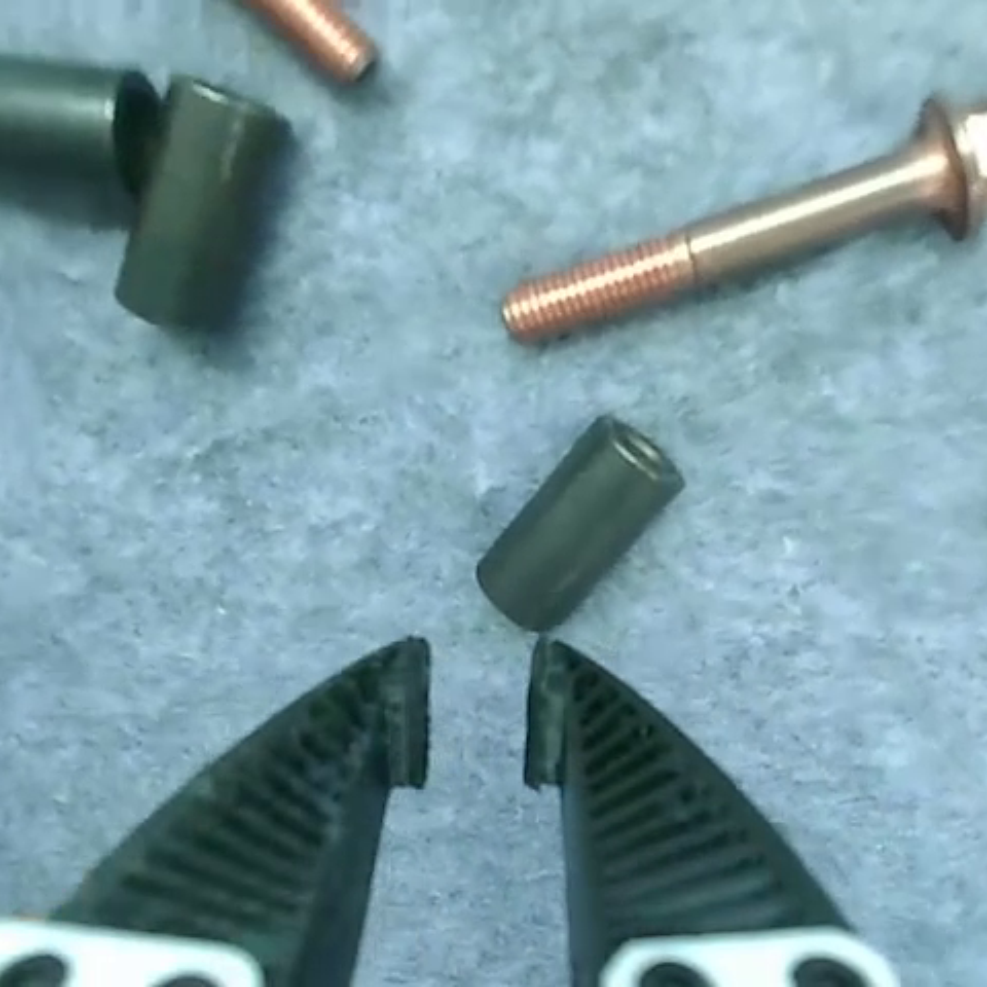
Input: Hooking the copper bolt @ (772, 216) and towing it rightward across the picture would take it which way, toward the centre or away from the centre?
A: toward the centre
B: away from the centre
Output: B: away from the centre
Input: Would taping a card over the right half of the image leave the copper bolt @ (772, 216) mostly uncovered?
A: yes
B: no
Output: B: no
